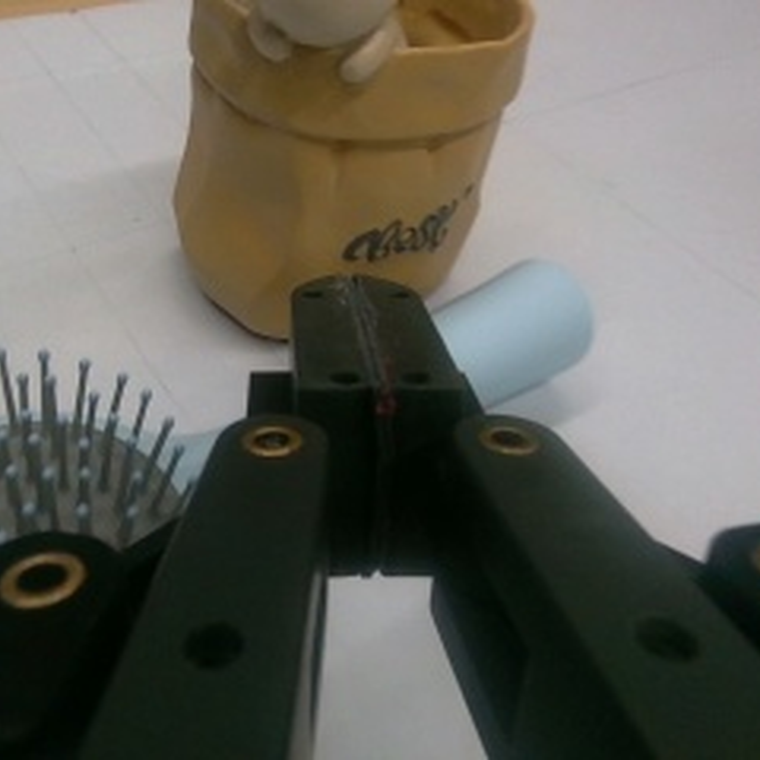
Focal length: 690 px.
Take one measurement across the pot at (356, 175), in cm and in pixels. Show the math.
True span ≈ 7.6 cm
Opposite edges: (182, 169), (486, 169)
Apparent span = 486 - 182 = 304 px
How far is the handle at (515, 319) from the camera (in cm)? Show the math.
True span ≈ 2.9 cm
Opposite edges: (492, 277), (549, 379)
Apparent span = sqrt((549 - 492)^2 + (379 - 277)^2) = 117 px
Distance = focal length * true span / apparent span = 690 * 2.9 / 117 = 17.1 cm
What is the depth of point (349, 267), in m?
0.166
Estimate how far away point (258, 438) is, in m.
0.078
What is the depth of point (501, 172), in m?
0.255
